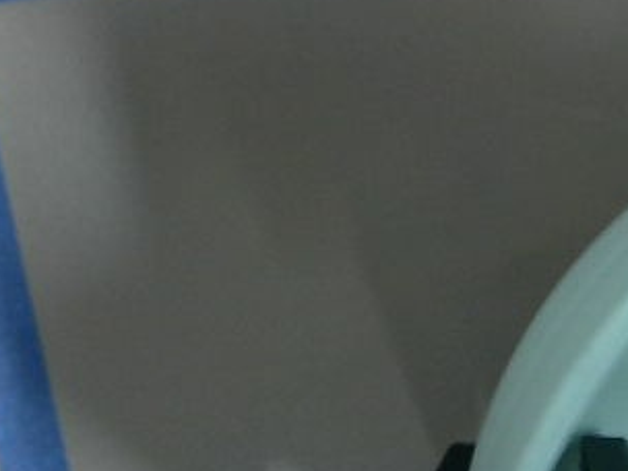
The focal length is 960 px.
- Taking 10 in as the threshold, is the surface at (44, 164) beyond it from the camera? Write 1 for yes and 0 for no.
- 0
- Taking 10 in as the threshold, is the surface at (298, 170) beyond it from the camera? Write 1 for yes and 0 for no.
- 0
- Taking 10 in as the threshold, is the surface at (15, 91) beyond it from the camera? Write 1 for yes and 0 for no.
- 0
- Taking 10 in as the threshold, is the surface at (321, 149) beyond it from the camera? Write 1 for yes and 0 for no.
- 0
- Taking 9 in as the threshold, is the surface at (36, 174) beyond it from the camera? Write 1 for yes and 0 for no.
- 0
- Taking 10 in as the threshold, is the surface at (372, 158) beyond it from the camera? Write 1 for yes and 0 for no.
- 0
